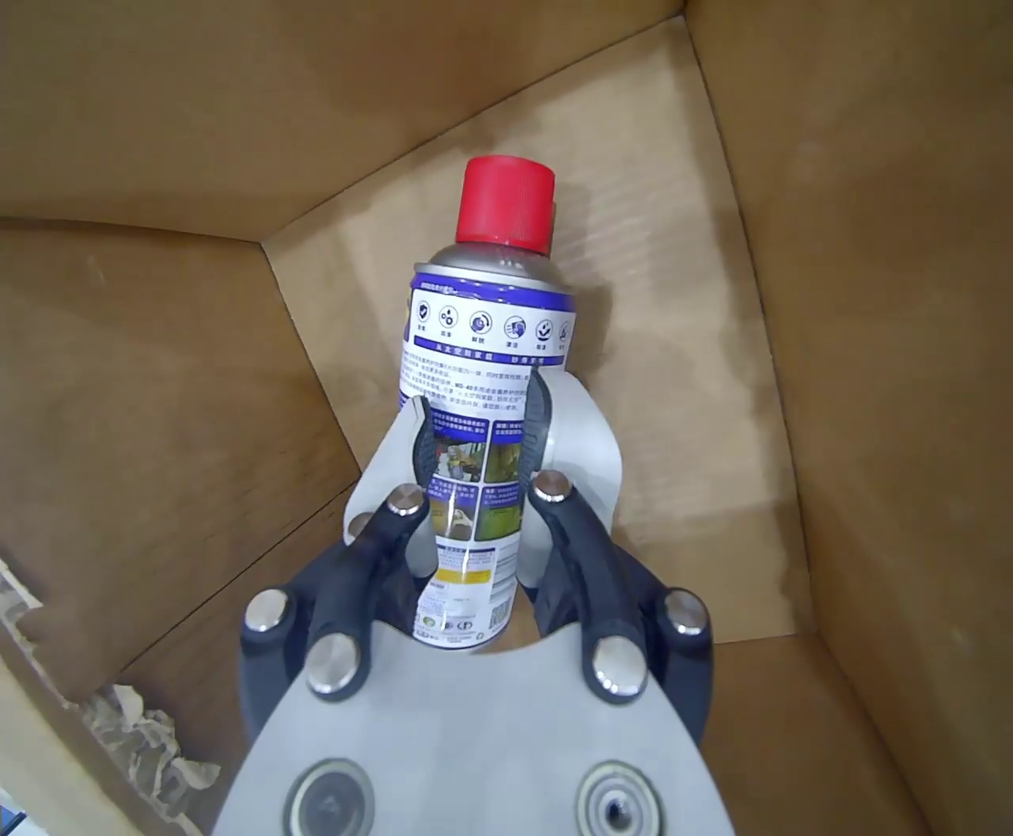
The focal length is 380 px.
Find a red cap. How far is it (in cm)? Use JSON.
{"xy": [508, 192], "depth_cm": 11.2}
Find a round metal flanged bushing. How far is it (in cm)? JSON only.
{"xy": [617, 802], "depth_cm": 4.4}
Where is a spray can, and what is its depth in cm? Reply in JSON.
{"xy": [491, 312], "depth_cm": 10.4}
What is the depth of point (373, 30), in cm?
9.6
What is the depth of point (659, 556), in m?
0.191
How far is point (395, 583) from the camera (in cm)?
8.1
